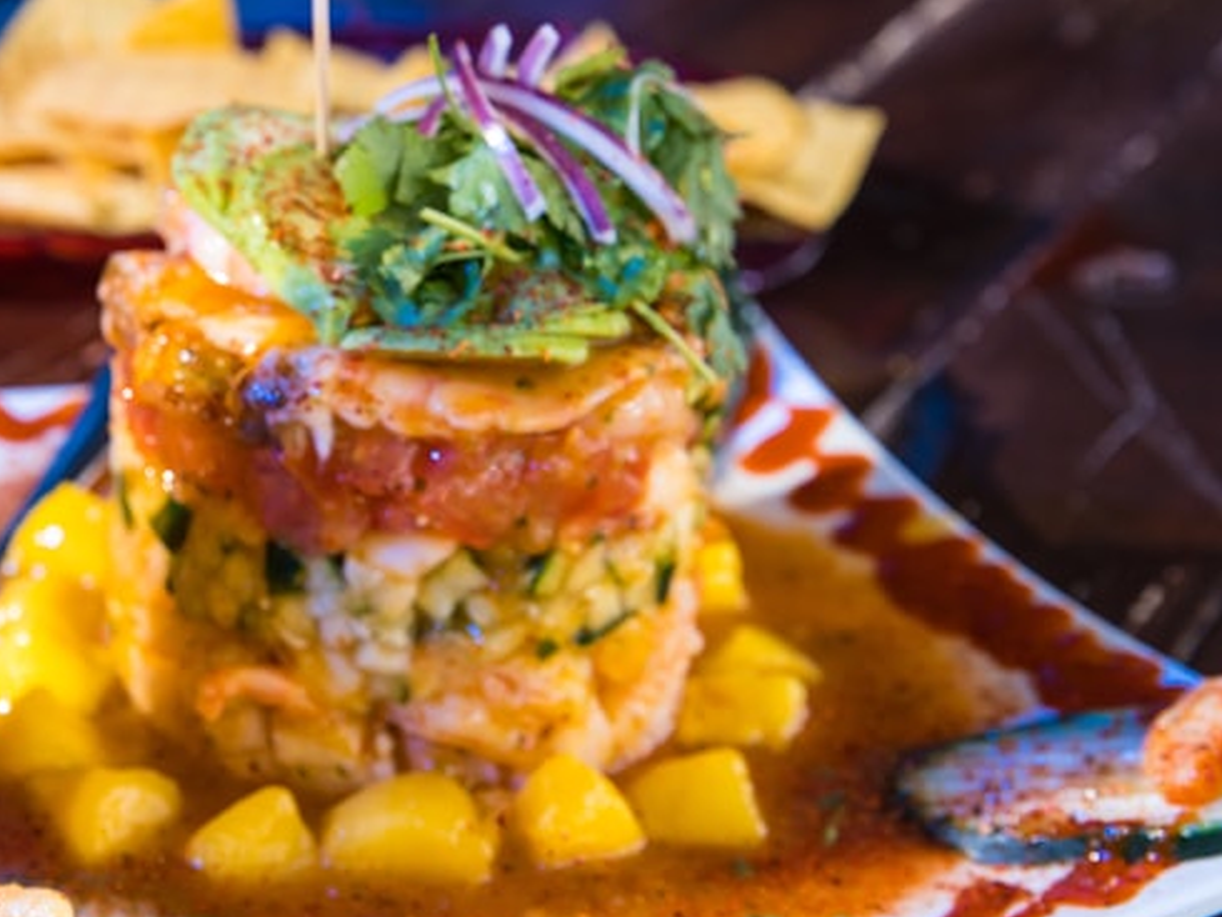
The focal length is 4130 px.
- Determine whether the seafood tower is narrower than 2 inches.
- No.
- Taking depth into account, what's the distance between the tortilla chip seen at (x=36, y=198) and the seafood tower seen at (x=423, y=426)?
- 10.4 inches.
